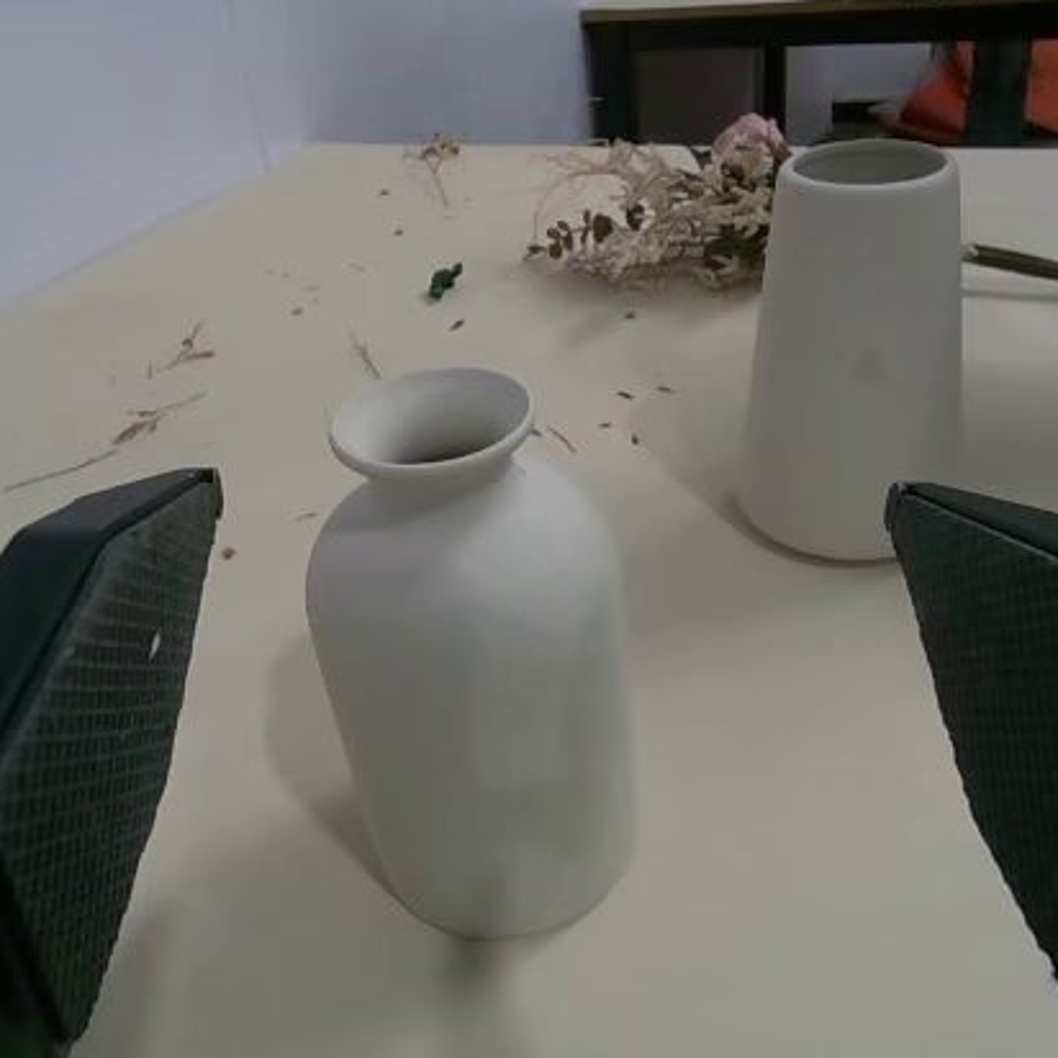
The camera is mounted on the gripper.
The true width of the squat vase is 6.7 centimeters.
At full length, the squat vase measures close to 14.0 centimeters.
